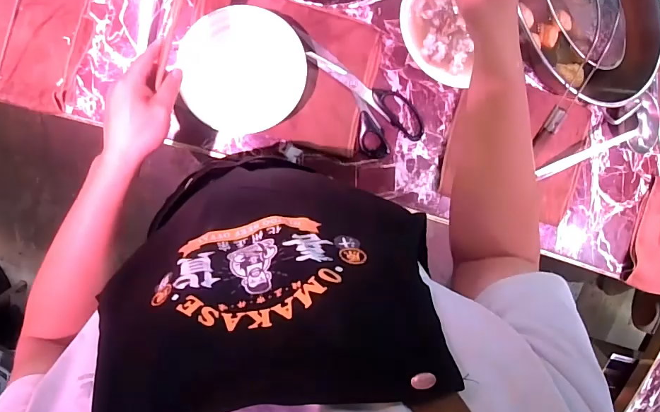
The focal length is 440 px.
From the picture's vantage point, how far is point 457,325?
261mm

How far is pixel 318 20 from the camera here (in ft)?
1.976

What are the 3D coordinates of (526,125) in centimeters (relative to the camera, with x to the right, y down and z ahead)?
(18.8, -7.1, 37.4)

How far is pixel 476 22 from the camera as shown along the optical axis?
0.340m

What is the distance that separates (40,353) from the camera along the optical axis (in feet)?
1.138

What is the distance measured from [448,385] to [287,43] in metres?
0.468

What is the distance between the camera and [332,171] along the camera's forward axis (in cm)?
66.2

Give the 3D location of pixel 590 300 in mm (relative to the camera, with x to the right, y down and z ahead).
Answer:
(1209, 421, 1680)

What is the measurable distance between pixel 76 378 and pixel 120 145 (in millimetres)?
247

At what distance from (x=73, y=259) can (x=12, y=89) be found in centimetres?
41.5

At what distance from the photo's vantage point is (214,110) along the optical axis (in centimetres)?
60.9

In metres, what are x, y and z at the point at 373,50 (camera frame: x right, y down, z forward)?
(0.073, -0.229, 0.621)

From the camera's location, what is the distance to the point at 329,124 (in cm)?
64.0

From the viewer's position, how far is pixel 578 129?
0.676 m

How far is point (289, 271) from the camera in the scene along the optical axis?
1.019 ft
